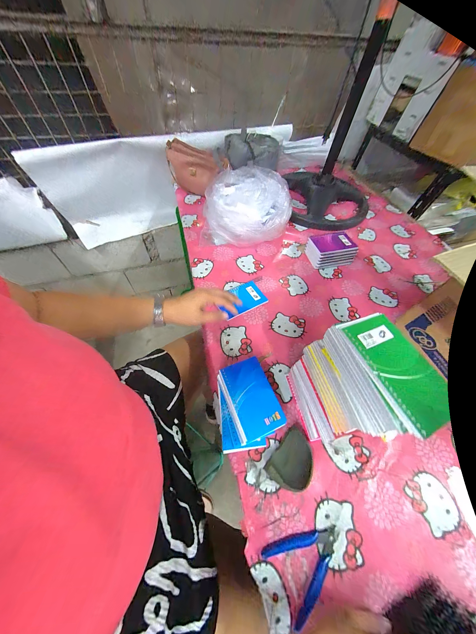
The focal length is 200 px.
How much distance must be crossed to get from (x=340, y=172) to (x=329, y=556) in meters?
1.364

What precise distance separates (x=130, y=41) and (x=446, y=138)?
1053mm

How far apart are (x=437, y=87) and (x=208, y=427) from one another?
5.042ft

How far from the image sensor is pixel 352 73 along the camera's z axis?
2.026 ft

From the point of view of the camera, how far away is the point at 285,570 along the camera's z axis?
0.300 meters

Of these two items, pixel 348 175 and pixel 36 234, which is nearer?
pixel 36 234

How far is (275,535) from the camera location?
1.048ft

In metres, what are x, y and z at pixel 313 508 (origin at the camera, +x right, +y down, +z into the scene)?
(0.127, 0.319, 0.341)

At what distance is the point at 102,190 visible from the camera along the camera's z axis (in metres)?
0.841

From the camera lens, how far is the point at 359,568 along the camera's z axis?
12.00 inches

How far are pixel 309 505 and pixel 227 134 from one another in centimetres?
107.6

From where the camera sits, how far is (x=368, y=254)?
2.295 feet

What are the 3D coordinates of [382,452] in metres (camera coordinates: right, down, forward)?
(0.273, 0.255, 0.386)

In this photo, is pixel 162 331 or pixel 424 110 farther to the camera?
pixel 162 331

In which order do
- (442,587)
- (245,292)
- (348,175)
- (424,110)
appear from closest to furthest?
(442,587), (245,292), (424,110), (348,175)

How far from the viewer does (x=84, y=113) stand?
672 millimetres

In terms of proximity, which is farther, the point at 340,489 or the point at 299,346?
the point at 299,346

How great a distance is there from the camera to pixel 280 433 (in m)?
0.397

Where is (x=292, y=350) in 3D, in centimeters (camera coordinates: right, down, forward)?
(13.2, 8.2, 49.5)

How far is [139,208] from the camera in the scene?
934 millimetres

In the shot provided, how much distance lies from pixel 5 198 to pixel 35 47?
46.6 cm

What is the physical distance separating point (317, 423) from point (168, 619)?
34.1 centimetres

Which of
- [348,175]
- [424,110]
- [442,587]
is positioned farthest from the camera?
[348,175]
